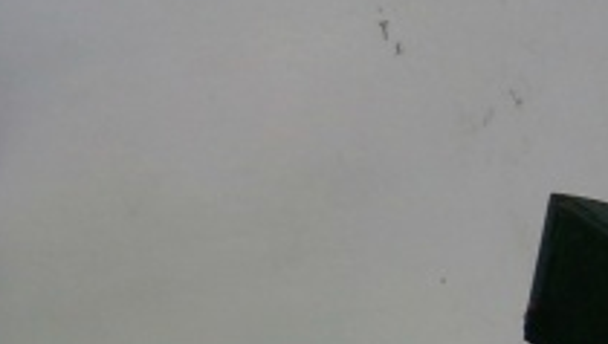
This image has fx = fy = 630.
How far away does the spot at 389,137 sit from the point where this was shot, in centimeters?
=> 26.9 cm
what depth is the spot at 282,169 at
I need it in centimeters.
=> 26.5 cm
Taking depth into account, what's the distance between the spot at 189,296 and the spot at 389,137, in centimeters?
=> 10.8 cm
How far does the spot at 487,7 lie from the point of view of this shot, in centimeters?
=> 26.5 cm
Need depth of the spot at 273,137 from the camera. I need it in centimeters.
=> 26.3 cm
